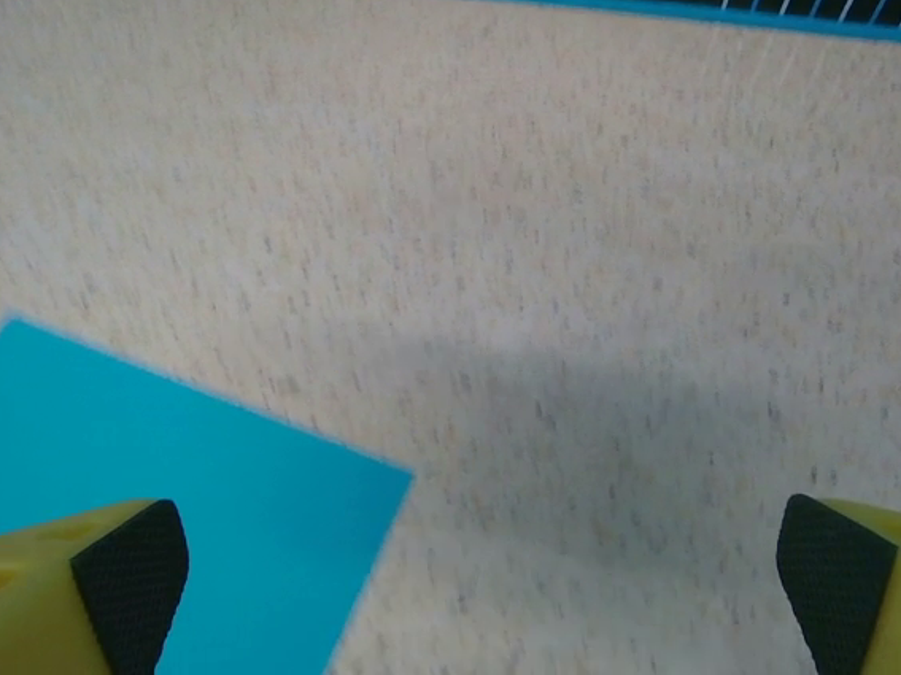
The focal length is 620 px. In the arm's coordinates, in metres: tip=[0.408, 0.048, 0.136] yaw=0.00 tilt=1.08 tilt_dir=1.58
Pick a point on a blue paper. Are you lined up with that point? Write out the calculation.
Blue paper: pixel (75, 429)
Going straight down, the gripper lands at: (486, 642)
Offset right in the image ≈ -0.155 m
Offset up in the image ≈ 0.071 m
Image right, in the arm's axes = (cos(yaw), sin(yaw)) = (cos(0.00), sin(0.00)) = (1.000, 0.000)
Image up, in the arm's axes = (-sin(yaw), cos(yaw)) = (0.000, 1.000)
Move = offset right × image right + offset up × image up = -0.155 × (1.000, 0.000) + 0.071 × (0.000, 1.000) = (-0.155, 0.071) m
Target = tip + move = (0.408, 0.048) + (-0.155, 0.071) = (0.253, 0.119) m
Length of the move = √((-0.155)² + 0.071²) = 0.170 m
Lined up (within 0.02 m)? 0.170 ≥ 0.02, so no
